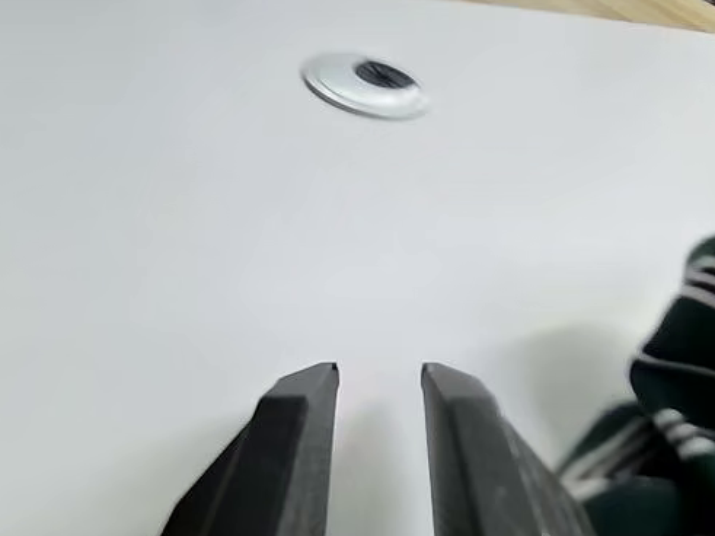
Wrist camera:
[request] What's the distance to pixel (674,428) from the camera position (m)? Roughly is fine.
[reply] 0.11 m.
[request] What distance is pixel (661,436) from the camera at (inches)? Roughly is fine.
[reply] 4 in.
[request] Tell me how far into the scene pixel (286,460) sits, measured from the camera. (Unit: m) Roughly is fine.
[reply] 0.06 m.
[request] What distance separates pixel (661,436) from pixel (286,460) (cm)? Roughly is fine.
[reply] 11 cm.
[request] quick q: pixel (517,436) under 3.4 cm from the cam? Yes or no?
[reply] No.
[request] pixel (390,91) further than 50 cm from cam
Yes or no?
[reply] No.
